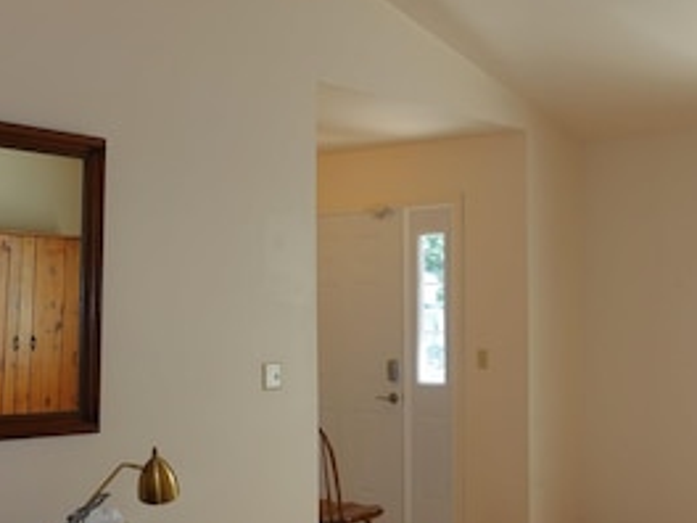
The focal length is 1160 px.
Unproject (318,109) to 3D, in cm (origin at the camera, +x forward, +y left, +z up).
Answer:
(594, 15, 76)

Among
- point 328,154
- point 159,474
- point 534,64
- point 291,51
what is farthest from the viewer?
point 328,154

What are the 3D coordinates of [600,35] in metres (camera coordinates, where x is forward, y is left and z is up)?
(5.65, -1.23, 1.09)

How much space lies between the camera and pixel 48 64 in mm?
4263

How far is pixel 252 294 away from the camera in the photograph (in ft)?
16.2

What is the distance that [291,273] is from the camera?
513cm

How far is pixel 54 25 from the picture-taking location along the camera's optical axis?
4.29 m

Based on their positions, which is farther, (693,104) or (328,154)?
(328,154)

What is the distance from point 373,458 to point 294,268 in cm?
242

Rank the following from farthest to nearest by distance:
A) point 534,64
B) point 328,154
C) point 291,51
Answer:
point 328,154 → point 534,64 → point 291,51

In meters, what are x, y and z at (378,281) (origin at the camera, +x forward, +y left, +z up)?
(7.20, -0.19, -0.13)

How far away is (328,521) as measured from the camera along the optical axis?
538 centimetres

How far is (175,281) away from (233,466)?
82 centimetres

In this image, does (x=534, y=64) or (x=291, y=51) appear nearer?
(x=291, y=51)

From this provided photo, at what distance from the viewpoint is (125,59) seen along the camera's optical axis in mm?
4515

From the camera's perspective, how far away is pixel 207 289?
476cm

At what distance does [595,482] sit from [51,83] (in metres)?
4.18

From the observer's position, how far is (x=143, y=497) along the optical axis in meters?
3.91

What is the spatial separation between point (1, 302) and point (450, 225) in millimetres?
3364

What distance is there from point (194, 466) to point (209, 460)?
0.08m

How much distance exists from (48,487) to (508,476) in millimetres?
3134

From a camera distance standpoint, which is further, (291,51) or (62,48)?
(291,51)

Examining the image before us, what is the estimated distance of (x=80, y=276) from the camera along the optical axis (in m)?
4.28
